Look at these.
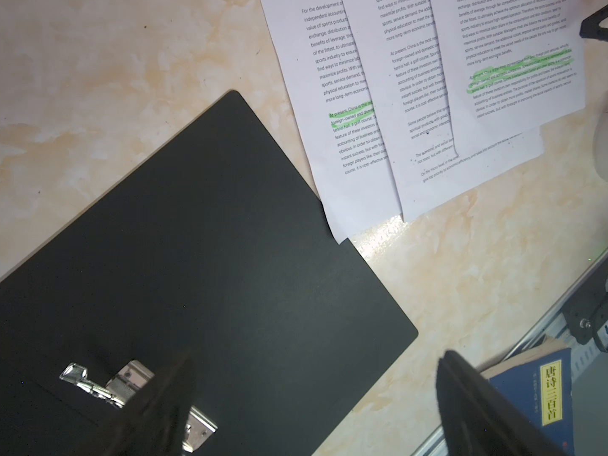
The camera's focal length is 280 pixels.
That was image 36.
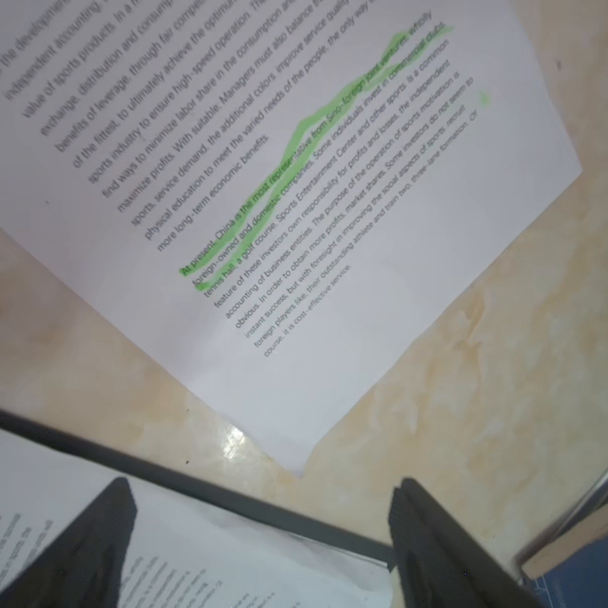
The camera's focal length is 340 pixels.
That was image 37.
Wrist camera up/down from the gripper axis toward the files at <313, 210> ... Up
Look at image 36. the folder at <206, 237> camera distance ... 24.1 centimetres
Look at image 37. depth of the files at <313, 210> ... 14.6 centimetres
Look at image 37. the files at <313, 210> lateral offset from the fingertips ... Right: 2.4 centimetres
